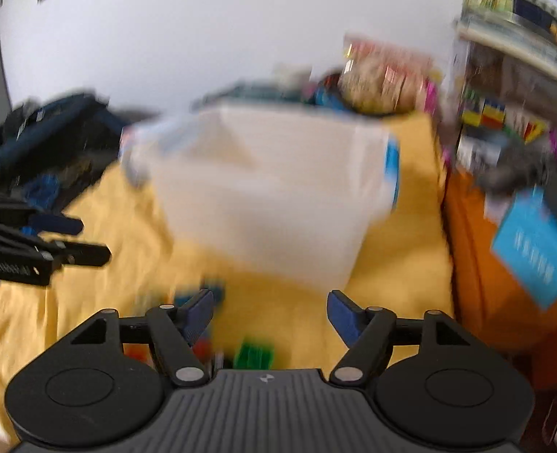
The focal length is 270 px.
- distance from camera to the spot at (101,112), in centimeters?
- 63.9 cm.
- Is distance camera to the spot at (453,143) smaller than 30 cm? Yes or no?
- No.
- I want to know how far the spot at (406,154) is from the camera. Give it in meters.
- 0.425 m.
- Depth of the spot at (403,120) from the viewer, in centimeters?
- 43.9 cm.
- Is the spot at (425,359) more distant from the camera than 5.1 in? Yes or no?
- No.
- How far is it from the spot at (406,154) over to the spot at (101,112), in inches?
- 32.3 in.
